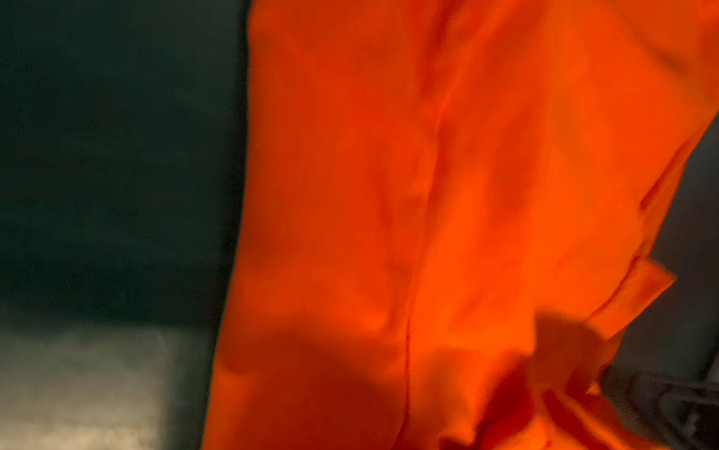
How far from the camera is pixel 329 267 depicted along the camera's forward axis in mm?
111

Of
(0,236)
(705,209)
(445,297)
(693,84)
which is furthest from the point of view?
(705,209)

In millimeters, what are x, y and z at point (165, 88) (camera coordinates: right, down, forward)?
(-43, -28, 91)

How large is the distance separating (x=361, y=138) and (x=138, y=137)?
2.05 inches

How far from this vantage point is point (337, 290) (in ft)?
0.37

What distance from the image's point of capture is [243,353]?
10.7 cm

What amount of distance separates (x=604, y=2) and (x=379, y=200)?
0.322ft

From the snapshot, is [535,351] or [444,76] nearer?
[444,76]

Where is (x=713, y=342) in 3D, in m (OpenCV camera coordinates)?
(0.299, 0.094, 0.378)

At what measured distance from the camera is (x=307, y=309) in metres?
0.11

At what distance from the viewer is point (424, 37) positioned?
0.11 m

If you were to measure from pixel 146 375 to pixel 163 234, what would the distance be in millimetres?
36

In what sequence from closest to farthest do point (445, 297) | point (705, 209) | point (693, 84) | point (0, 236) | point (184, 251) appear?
point (0, 236)
point (184, 251)
point (445, 297)
point (693, 84)
point (705, 209)

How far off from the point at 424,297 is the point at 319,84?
64 millimetres

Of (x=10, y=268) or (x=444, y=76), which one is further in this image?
(x=444, y=76)

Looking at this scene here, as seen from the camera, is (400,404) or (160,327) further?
(400,404)

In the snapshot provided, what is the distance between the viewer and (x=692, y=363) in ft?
1.19

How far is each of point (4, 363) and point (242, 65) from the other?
81mm

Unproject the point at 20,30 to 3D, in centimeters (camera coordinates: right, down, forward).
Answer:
(-6.2, -3.3, 7.4)

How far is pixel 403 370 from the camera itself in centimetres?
13.0

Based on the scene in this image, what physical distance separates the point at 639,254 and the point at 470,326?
118 millimetres

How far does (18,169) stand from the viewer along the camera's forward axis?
0.08m

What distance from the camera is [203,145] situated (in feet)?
0.32
